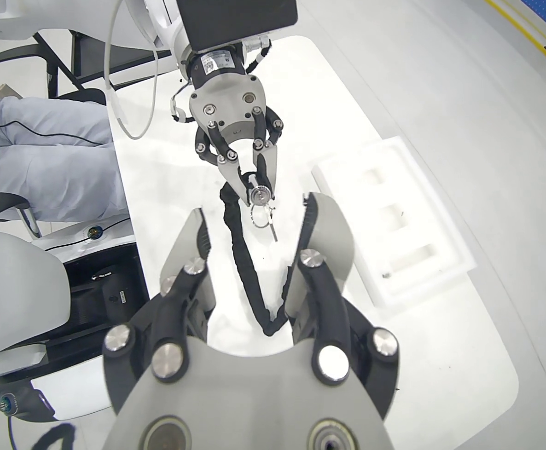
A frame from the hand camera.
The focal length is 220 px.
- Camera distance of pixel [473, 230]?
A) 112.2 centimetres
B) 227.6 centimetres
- A
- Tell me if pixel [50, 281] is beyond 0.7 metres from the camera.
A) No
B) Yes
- A
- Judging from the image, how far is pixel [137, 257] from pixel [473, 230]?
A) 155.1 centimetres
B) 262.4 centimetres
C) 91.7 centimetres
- A
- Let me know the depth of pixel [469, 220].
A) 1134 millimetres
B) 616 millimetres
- A
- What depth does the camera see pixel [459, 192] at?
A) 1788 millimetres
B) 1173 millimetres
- B
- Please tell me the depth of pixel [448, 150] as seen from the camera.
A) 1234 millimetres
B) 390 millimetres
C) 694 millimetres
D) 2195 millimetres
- A
